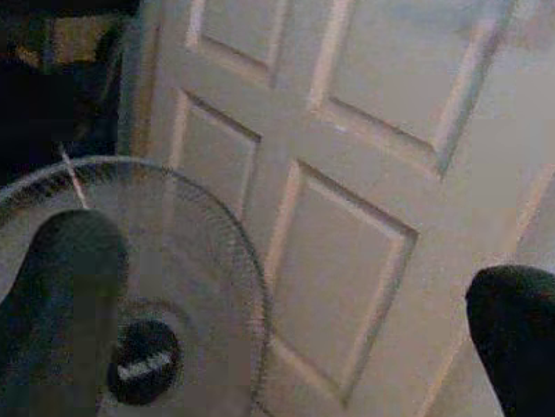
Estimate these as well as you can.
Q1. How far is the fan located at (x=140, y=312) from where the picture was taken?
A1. 62.1 cm

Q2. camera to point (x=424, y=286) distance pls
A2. 71.9 cm

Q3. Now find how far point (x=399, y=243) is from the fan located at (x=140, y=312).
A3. 33.5 cm

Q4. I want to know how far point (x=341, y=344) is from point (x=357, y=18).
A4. 45.7 cm

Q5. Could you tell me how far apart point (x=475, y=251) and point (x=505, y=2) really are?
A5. 26.8 cm

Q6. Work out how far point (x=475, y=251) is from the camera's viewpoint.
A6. 65.9 cm

